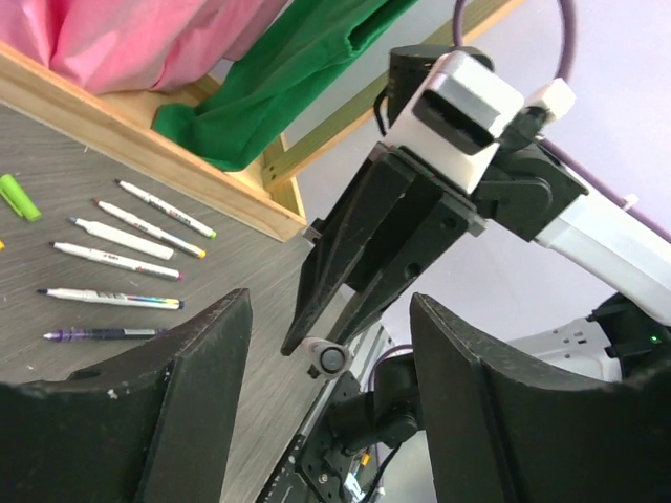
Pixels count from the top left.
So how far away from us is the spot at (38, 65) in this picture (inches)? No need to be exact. roughly 15 in
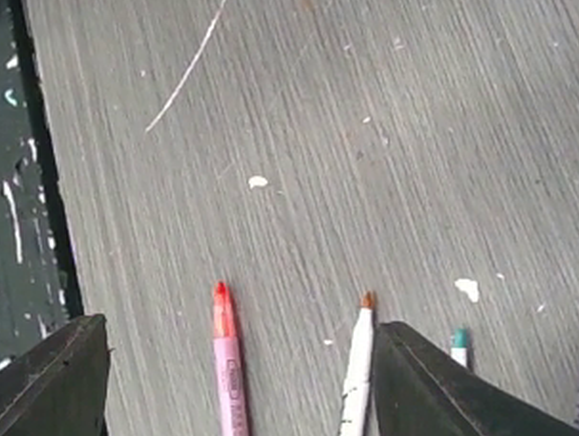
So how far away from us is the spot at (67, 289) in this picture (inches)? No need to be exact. roughly 15 in
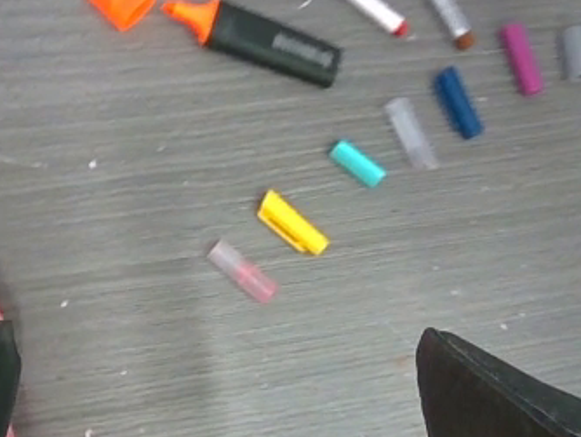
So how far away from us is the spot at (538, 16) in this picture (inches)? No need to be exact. roughly 17 in
